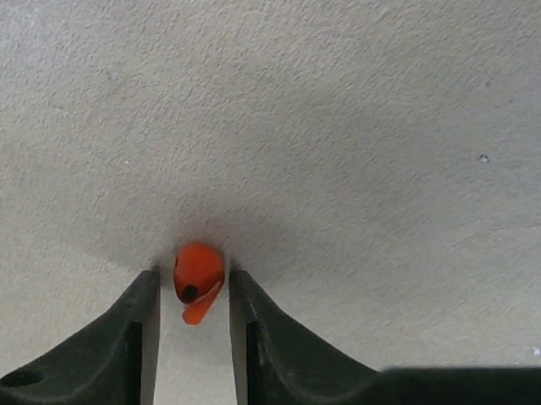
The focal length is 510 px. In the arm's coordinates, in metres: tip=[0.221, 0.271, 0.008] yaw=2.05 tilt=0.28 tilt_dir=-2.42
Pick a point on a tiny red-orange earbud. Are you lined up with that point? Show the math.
Tiny red-orange earbud: pixel (200, 265)
Where the gripper would land: (195, 279)
Offset right in the image ≈ 0.001 m
Offset up in the image ≈ 0.009 m
Image right, in the arm's axes = (cos(yaw), sin(yaw)) = (cos(2.05), sin(2.05)) = (-0.461, 0.887)
Image up, in the arm's axes = (-sin(yaw), cos(yaw)) = (-0.887, -0.461)
Move = offset right × image right + offset up × image up = 0.001 × (-0.461, 0.887) + 0.009 × (-0.887, -0.461) = (-0.008, -0.003) m
Target = tip + move = (0.221, 0.271) + (-0.008, -0.003) = (0.213, 0.268) m
Distance to move = √((-0.008)² + (-0.003)²) = 0.009 m
Lined up (within 0.02 m)? 0.009 < 0.02, so yes
